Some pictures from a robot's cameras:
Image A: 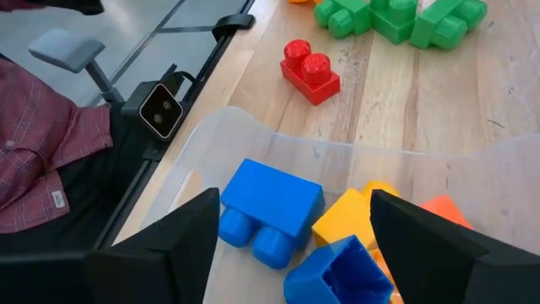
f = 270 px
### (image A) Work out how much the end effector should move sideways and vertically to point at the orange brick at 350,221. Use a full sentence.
The end effector points straight at the orange brick at 350,221 after shifting 37 mm right and 39 mm down.

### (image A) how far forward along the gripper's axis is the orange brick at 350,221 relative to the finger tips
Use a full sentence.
Depth-wise, along the approach, the orange brick at 350,221 lies in front of the fingers by 42 mm.

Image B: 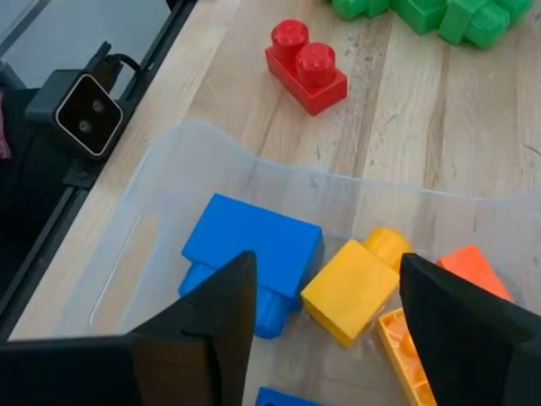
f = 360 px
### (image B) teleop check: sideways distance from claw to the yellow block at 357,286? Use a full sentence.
The side-to-side move that centers the gripper on the yellow block at 357,286 is 17 mm right.

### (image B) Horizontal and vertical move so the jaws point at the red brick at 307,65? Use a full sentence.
Aligning the claw with the red brick at 307,65 in the gripper's frame takes 4 mm left and 57 mm up.

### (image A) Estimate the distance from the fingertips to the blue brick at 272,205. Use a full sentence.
The Euclidean distance from the gripper fingertips to the blue brick at 272,205 is 72 mm.

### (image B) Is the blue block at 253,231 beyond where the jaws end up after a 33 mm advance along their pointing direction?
Yes

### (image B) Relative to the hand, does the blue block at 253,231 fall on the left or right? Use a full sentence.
In the photo, the blue block at 253,231 is found to the left of the gripper.

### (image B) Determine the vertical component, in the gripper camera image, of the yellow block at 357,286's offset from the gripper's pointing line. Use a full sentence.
The TCP, moving up or down in the tool frame to center on the yellow block at 357,286, needs to go 38 mm down.

